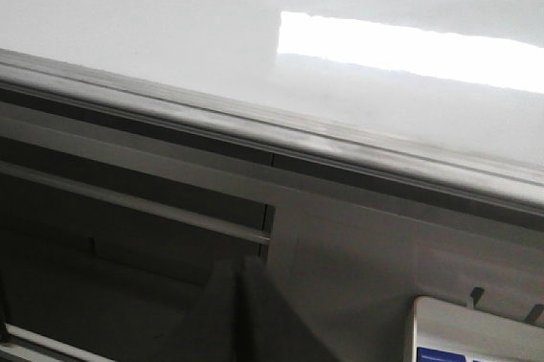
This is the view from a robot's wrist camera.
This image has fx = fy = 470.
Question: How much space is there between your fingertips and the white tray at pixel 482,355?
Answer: The white tray at pixel 482,355 lies roughly 28.9cm from the fingertips.

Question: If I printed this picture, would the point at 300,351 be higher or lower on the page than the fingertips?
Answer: In the picture, the point at 300,351 appears lower than the fingertips.

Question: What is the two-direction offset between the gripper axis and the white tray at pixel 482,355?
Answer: To line the gripper up with the white tray at pixel 482,355 in its own frame, it should move 17.0cm right and 16.8cm down.

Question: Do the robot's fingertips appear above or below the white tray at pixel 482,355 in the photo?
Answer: The robot's fingertips appear above the white tray at pixel 482,355 in the photo.

